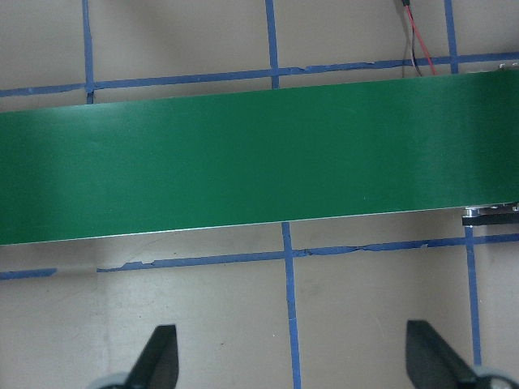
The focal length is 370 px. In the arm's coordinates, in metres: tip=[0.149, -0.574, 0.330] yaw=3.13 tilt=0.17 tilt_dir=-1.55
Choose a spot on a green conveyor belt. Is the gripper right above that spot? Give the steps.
Green conveyor belt: at (259, 170)
Spot straight below the gripper: (273, 257)
Error right in the image ≈ -0.015 m
Error up in the image ≈ 0.104 m
Image right, in the arm's axes = (cos(yaw), sin(yaw)) = (cos(3.13), sin(3.13)) = (-1.000, 0.012)
Image up, in the arm's axes = (-sin(yaw), cos(yaw)) = (-0.012, -1.000)
Move = error right · image right + error up · image up = -0.015 · (-1.000, 0.012) + 0.104 · (-0.012, -1.000) = (0.014, -0.104) m
New position = tip + move = (0.149, -0.574) + (0.014, -0.104) = (0.163, -0.678) m
Length of the move = √(0.014² + (-0.104)²) = 0.105 m
Lined up (within 0.02 m)? 0.105 ≥ 0.02, so no
